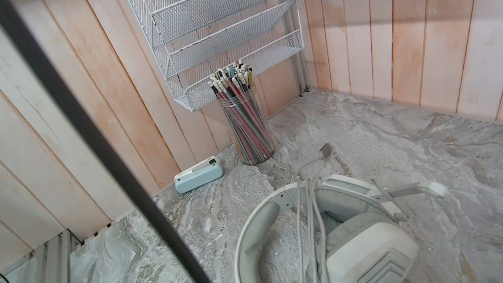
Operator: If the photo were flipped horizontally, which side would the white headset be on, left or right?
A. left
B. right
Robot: A.
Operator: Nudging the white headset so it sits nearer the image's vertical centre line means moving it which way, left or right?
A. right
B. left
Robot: B.
